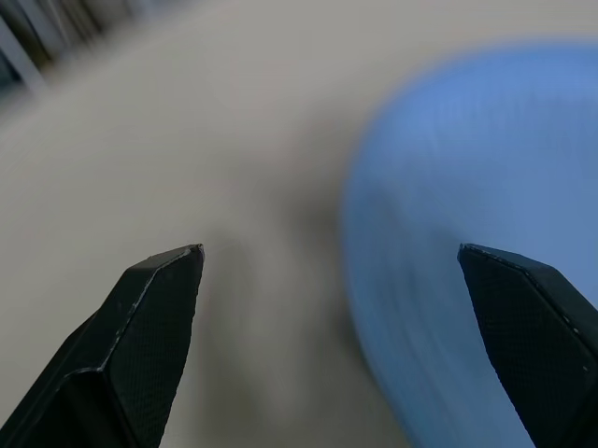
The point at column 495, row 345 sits 85 millimetres from the camera.
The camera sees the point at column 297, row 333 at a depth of 118 millimetres.
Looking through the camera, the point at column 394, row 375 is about 103 millimetres away.
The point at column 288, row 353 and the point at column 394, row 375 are 33 millimetres apart.
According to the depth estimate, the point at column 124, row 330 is 61 millimetres from the camera.
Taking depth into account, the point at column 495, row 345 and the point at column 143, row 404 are 76 millimetres apart.
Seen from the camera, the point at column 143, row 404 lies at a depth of 65 millimetres.
